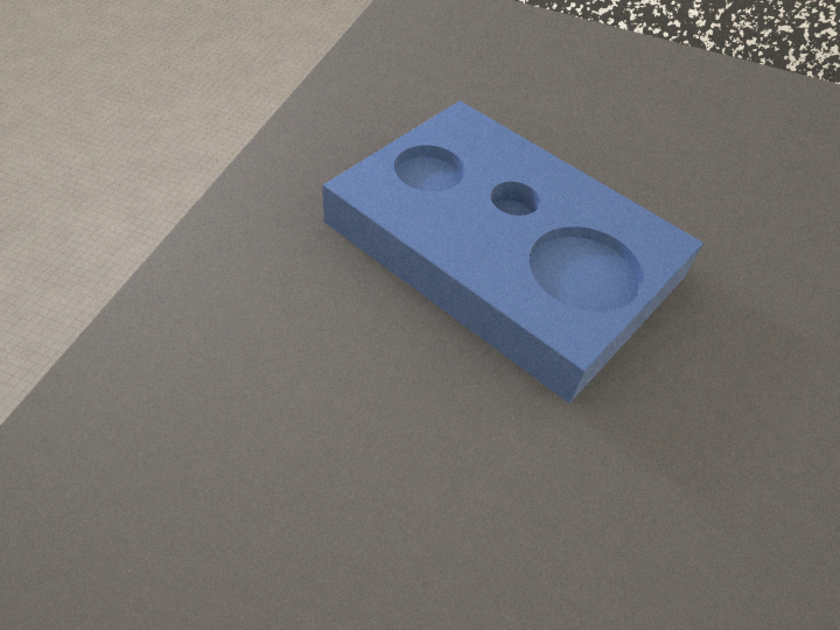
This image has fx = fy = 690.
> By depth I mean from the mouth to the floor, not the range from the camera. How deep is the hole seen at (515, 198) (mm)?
12
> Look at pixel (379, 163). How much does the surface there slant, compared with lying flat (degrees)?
0
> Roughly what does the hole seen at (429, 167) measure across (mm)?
35
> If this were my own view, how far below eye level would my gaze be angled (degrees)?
51
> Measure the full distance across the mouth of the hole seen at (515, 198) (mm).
24
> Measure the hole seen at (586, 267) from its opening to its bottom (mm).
7
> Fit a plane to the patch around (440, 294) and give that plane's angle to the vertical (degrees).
0
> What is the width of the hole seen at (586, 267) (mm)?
52
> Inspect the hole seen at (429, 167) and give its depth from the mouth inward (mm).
8
